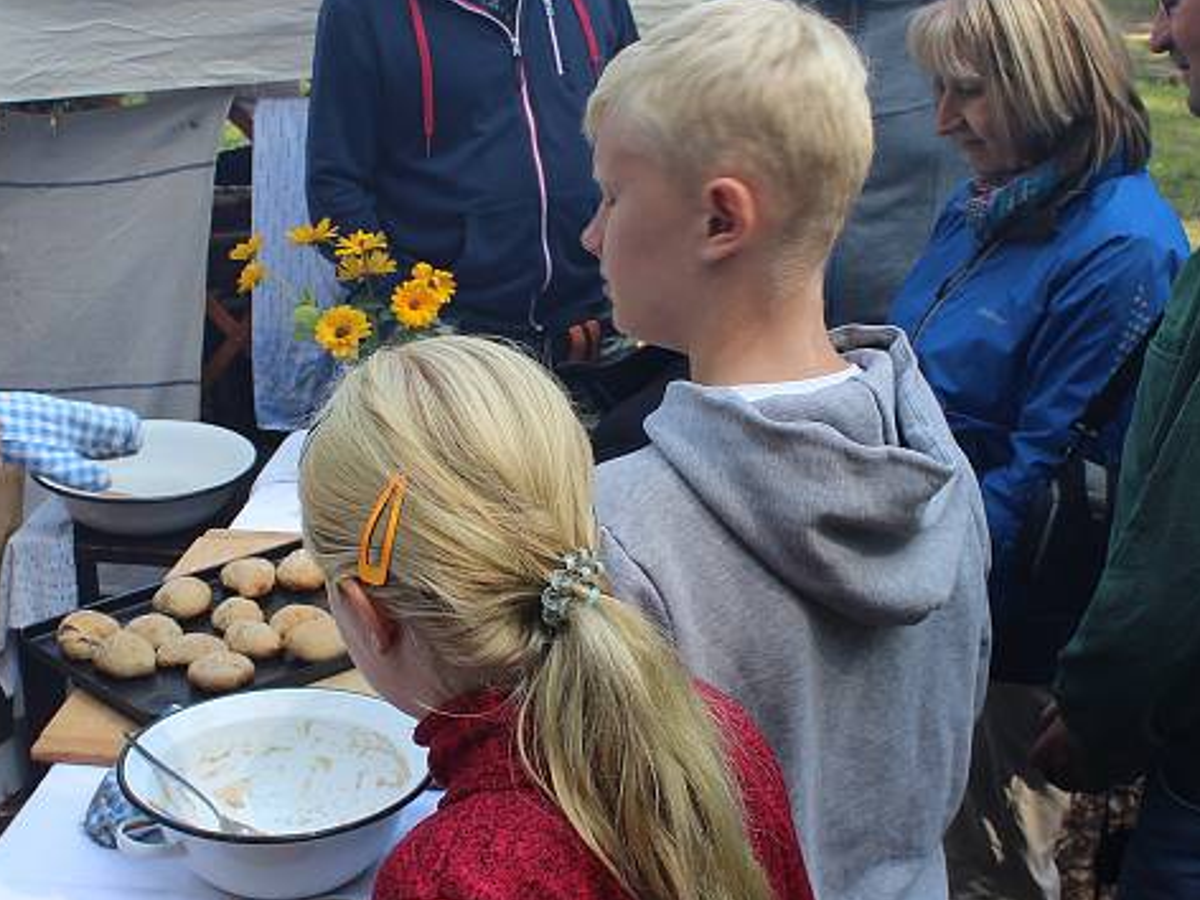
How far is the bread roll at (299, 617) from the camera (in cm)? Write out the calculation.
Edge pixels: (270, 624), (329, 614)
Real size ≈ 9.8 cm
Apparent size = √((329 − 270)² + (624 − 614)²) = 60 px
Focal length ≈ 1650 px
Depth = focal length × real size / apparent size = 1650 × 9.8 / 60 = 269.5 cm
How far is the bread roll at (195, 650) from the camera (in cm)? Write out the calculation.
Edge pixels: (158, 664), (223, 640)
Real size ≈ 10.9 cm
Apparent size = √((223 − 158)² + (664 − 640)²) = 69 px
Depth = focal length × real size / apparent size = 1650 × 10.9 / 69 = 260.7 cm
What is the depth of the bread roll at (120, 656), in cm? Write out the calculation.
Edge pixels: (91, 658), (156, 658)
Real size ≈ 10.2 cm
Apparent size = 156 − 91 = 65 px
Depth = focal length × real size / apparent size = 1650 × 10.2 / 65 = 258.9 cm
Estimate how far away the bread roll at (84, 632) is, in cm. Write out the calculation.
Edge pixels: (68, 658), (111, 615)
Real size ≈ 9.8 cm
Apparent size = √((111 − 68)² + (658 − 615)²) = 61 px
Depth = focal length × real size / apparent size = 1650 × 9.8 / 61 = 265.1 cm
